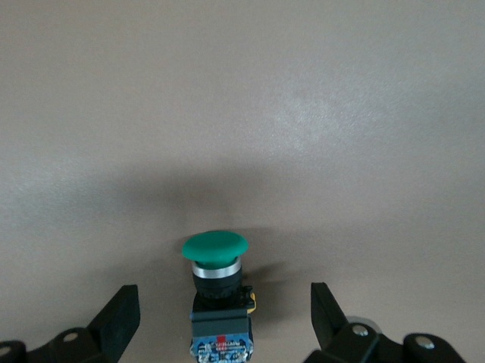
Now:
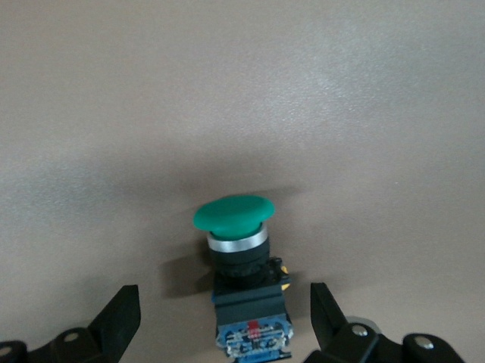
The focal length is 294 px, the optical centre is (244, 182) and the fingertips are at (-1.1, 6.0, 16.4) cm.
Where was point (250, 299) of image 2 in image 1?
[221, 318]
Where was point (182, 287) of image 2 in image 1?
[167, 301]
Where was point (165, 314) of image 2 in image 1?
[152, 323]
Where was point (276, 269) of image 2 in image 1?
[245, 295]
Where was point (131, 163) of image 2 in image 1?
[131, 183]
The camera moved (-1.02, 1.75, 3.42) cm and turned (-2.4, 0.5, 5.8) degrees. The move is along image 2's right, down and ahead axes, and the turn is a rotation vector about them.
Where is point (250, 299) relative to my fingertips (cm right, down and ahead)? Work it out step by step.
Same point in image 1: (221, 318)
Lens distortion: small
Without the rotation = (221, 318) rotated by (2.4, -0.5, -5.8) degrees = (232, 305)
Parallax in x = 232 - 250 = -18 px
Pixels from centre = 232 - 244 = -12 px
Depth = (focal length * move right - pixels from centre * move ahead) / parallax = (294 * (-1.02) - (-12) * 3.42) / (-18) = (-299.88 - (-41.04)) / (-18) = -258.84 / (-18) = 14.4 cm
Right of the camera = (x - centre x) * depth / focal length = (250 - 244) * 14.4 / 294 = 0.3 cm
Down from the camera = (y - centre y) * depth / focal length = (299 - 182) * 14.4 / 294 = 5.7 cm
Offset = (right, down, depth) - fingertips = (0.3, 5.7, 14.4) - (-1.1, 6.0, 16.4) = (1.4, -0.3, -2.0) cm
Would the fingertips close on that exact spot? yes
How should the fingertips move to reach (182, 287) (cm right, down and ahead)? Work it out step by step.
Same point in image 1: (167, 301)
Lens distortion: small
Without the rotation = (167, 301) rotated by (2.4, -0.5, -5.8) degrees = (177, 294)
Parallax in y = 294 - 287 = 7 px, too small to triangulate
Depth ≈ 16.2 cm
Right of the camera = (x - centre x) * depth / focal length = (182 - 244) * 16.2 / 294 = -3.4 cm
Down from the camera = (y - centre y) * depth / focal length = (287 - 182) * 16.2 / 294 = 5.8 cm
Offset = (right, down, depth) - fingertips = (-3.4, 5.8, 16.2) - (-1.1, 6.0, 16.4) = (-2.3, -0.2, -0.2) cm
Would the fingertips close on that exact spot? maybe
